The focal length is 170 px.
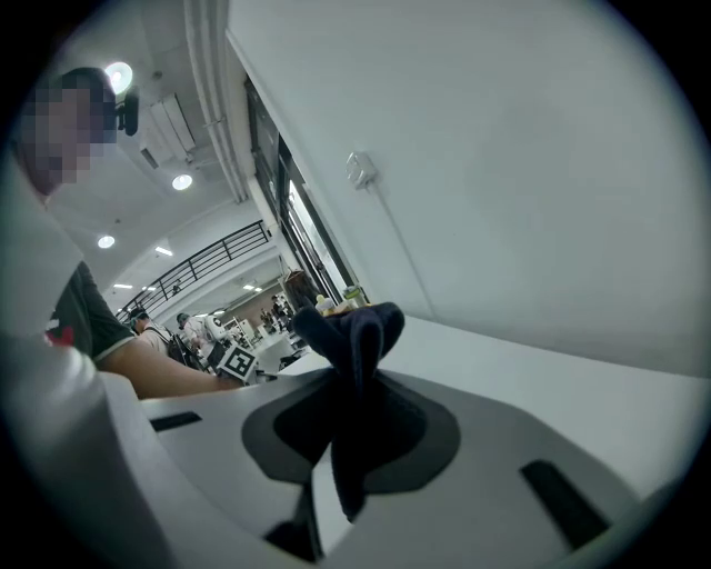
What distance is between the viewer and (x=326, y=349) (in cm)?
9.3

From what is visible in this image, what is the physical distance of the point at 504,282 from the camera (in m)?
0.271

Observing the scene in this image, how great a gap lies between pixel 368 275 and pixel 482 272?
499 millimetres

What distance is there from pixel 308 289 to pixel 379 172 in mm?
3014

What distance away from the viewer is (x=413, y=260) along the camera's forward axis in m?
0.486

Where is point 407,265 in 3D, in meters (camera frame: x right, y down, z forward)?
(0.157, -0.062, 0.520)

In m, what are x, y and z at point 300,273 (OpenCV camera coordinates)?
(-1.165, -0.209, 3.269)

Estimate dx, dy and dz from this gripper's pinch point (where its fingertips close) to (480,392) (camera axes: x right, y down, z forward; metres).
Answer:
(0.191, 0.110, 0.084)

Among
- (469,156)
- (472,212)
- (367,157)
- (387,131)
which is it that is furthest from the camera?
(367,157)

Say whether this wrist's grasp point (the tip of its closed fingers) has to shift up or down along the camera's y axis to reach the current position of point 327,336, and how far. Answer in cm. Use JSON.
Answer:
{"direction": "up", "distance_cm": 2.3}

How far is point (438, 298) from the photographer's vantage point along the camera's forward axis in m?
0.468

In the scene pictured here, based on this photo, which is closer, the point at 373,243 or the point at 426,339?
the point at 426,339

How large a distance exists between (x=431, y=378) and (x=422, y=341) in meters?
0.125

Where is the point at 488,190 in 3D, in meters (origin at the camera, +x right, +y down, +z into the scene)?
(0.229, -0.165, 0.227)

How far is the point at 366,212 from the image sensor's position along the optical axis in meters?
0.563

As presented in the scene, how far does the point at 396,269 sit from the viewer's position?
579mm

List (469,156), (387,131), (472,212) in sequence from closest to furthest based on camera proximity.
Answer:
1. (469,156)
2. (472,212)
3. (387,131)

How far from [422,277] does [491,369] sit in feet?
1.044

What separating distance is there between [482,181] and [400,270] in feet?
1.206

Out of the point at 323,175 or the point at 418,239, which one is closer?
the point at 418,239

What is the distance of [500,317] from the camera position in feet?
1.006

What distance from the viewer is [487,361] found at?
23.2 cm

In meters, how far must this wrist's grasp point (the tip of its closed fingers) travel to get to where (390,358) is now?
0.334

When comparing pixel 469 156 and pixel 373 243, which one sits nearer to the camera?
pixel 469 156

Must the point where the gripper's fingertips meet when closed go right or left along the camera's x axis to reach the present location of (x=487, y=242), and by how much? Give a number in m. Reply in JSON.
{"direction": "right", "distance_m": 0.260}

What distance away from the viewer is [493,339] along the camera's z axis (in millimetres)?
264

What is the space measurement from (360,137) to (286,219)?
10.499 feet
